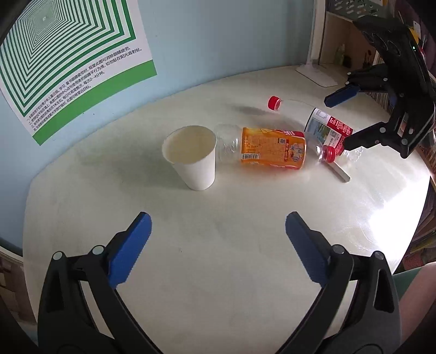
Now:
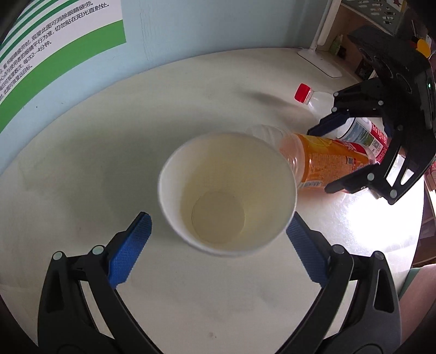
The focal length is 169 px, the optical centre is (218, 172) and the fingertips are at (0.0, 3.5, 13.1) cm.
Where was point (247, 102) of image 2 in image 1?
[234, 113]
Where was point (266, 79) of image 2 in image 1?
[255, 96]
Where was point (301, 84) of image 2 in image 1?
[272, 96]
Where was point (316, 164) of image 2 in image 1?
[251, 142]
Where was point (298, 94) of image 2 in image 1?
[270, 104]
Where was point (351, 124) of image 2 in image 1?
[308, 120]
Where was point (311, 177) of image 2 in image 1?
[249, 151]
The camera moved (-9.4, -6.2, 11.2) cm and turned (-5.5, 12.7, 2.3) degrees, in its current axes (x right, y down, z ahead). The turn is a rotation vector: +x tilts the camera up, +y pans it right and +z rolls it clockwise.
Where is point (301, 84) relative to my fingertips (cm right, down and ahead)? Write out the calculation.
In image 1: (272, 96)
Lens distortion: too large to triangulate
Depth ≈ 21.4 cm
Right of the camera ≈ 13.0 cm
Down from the camera ≈ -13.9 cm
Offset = (right, down, depth) − fingertips = (13.0, -13.9, 21.4) − (0.0, 3.5, 13.1) = (13.0, -17.4, 8.3) cm
Would closing now pinch that exact spot? no
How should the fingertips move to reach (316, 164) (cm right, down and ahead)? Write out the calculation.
In image 1: (251, 142)
Lens distortion: too large to triangulate
Depth ≈ 13.1 cm
Right of the camera ≈ 8.6 cm
Down from the camera ≈ -0.8 cm
Offset = (right, down, depth) − fingertips = (8.6, -0.8, 13.1) − (0.0, 3.5, 13.1) = (8.6, -4.3, 0.0) cm
Would closing now pinch that exact spot? no
